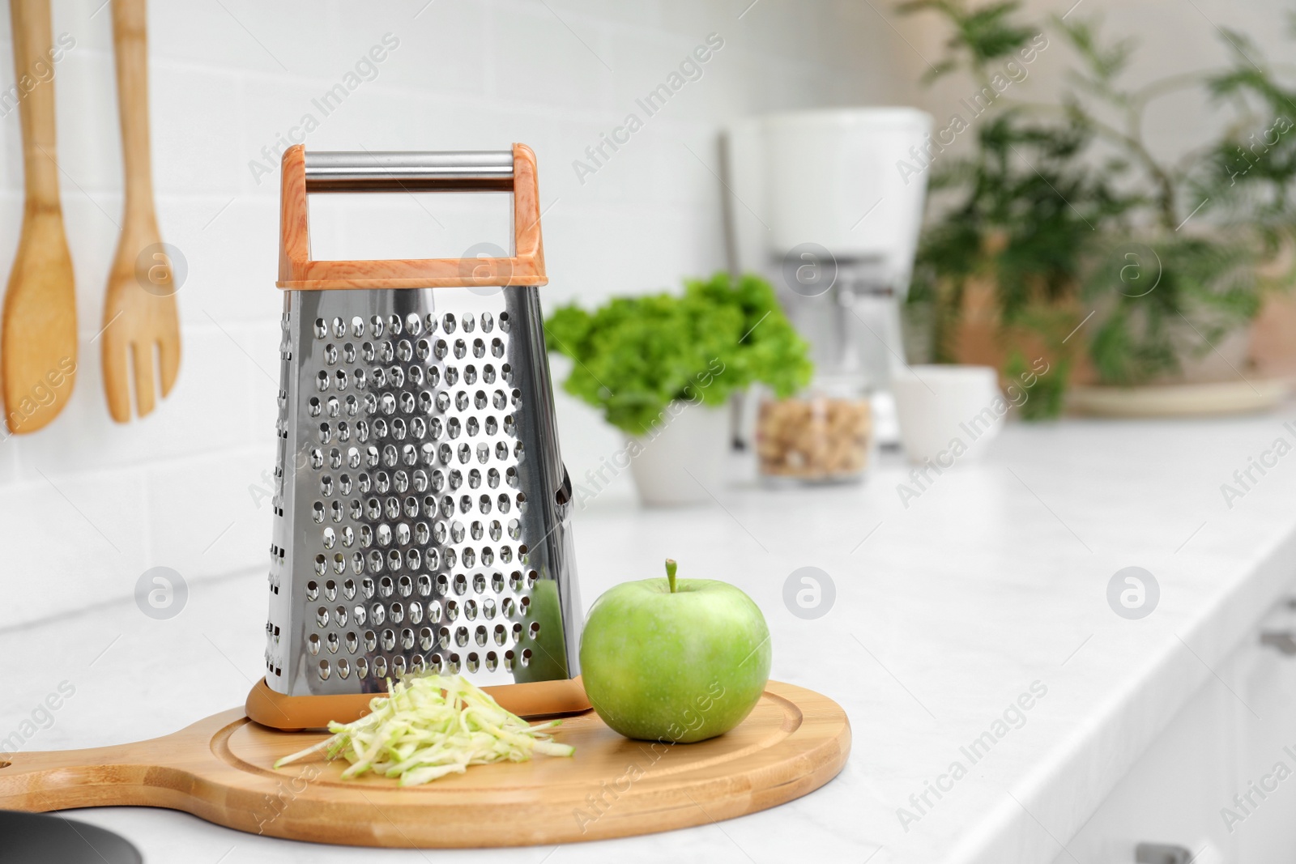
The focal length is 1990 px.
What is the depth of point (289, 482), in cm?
90.3
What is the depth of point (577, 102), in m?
1.470
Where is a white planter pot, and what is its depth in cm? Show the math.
Location: (682, 456)
Endpoints: (645, 505), (723, 406)
Apparent size = sqrt((723 - 645)^2 + (505 - 406)^2) = 126 px
Actual size: about 9.0 cm
Depth = focal length * actual size / apparent size = 1990 * 9.0 / 126 = 142.1 cm
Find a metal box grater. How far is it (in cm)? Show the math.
Location: (414, 461)
Endpoints: (414, 155), (419, 669)
Apparent size = sqrt((419 - 414)^2 + (669 - 155)^2) = 514 px
Actual size: about 23.3 cm
Depth = focal length * actual size / apparent size = 1990 * 23.3 / 514 = 90.2 cm
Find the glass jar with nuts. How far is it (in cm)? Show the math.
Location: (816, 436)
Endpoints: (756, 447), (871, 425)
Apparent size = sqrt((871 - 756)^2 + (447 - 425)^2) = 117 px
Actual size: about 8.7 cm
Depth = focal length * actual size / apparent size = 1990 * 8.7 / 117 = 148.0 cm
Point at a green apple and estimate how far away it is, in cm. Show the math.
Location: (674, 658)
Endpoints: (581, 663), (770, 652)
Apparent size = sqrt((770 - 581)^2 + (663 - 652)^2) = 189 px
Actual size: about 8.3 cm
Depth = focal length * actual size / apparent size = 1990 * 8.3 / 189 = 87.4 cm
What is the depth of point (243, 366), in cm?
121.8
